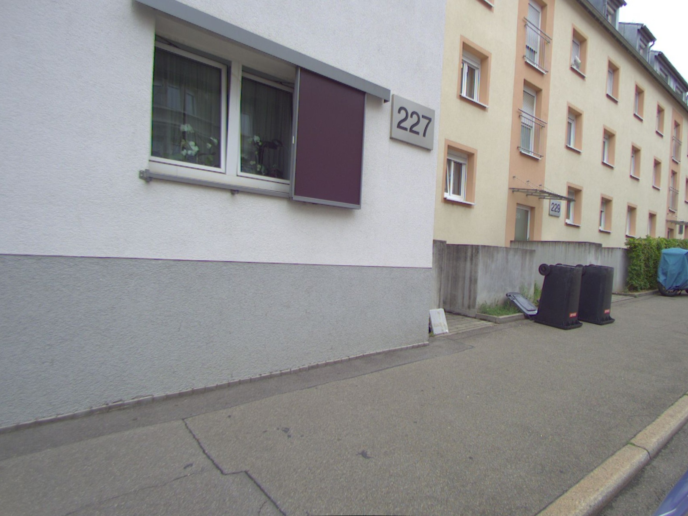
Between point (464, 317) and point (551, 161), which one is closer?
point (464, 317)

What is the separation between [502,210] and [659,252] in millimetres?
5063

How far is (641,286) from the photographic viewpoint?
11805 mm

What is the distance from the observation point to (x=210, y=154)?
161 inches

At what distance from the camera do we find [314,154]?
4273mm

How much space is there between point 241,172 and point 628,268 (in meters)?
11.9

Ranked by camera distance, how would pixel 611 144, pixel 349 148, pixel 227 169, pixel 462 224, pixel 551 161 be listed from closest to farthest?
pixel 227 169, pixel 349 148, pixel 462 224, pixel 551 161, pixel 611 144

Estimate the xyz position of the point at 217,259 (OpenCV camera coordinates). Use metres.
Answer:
(-1.11, 0.01, 3.82)

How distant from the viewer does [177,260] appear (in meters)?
3.61

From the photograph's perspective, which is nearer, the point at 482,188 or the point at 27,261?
the point at 27,261

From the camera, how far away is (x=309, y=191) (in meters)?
4.25

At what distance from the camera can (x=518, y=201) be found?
1255 cm

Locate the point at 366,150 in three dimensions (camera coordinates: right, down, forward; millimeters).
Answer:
(261, -1184, 4874)

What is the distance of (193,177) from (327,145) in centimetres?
136

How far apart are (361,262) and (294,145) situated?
4.84 ft

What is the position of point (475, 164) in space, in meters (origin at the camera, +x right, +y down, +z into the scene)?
(3.47, -2.38, 11.06)

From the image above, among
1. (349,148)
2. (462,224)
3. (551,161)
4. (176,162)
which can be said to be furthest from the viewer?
(551,161)

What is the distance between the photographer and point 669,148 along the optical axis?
21.1m

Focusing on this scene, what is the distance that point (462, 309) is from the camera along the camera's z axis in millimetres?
7669

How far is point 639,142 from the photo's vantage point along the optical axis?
1849 centimetres

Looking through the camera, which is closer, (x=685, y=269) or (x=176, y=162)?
(x=176, y=162)

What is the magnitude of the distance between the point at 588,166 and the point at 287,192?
1494 centimetres

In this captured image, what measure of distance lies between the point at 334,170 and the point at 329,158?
0.13 m
